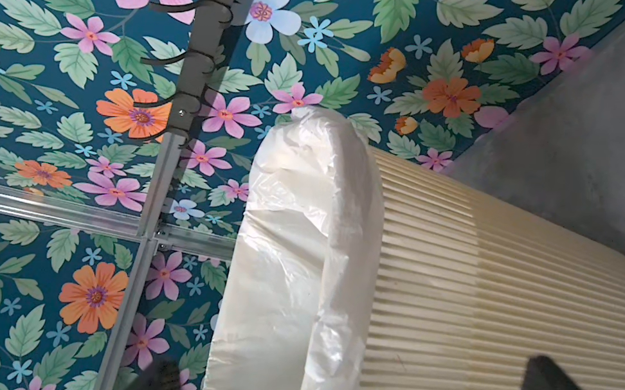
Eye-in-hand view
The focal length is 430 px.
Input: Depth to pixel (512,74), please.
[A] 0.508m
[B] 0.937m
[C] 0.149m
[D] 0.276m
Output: [A] 0.508m
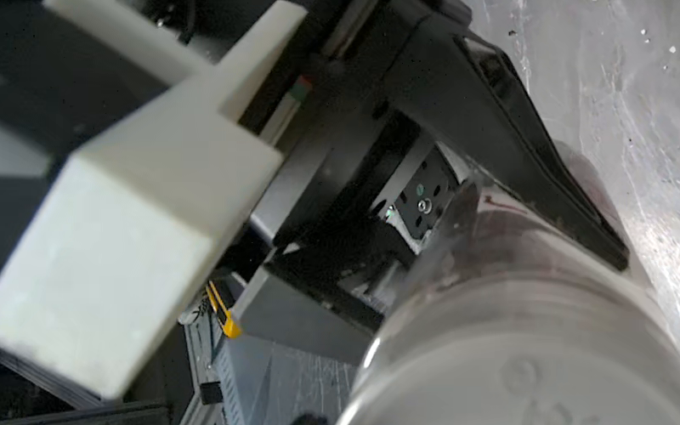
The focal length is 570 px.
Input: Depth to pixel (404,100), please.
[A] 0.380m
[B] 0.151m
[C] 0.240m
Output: [B] 0.151m
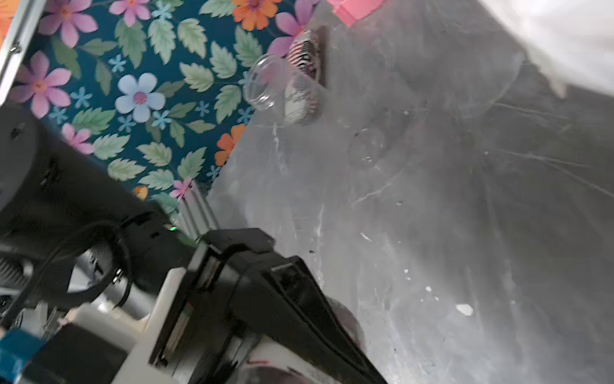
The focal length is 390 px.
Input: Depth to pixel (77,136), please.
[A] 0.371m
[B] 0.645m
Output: [B] 0.645m
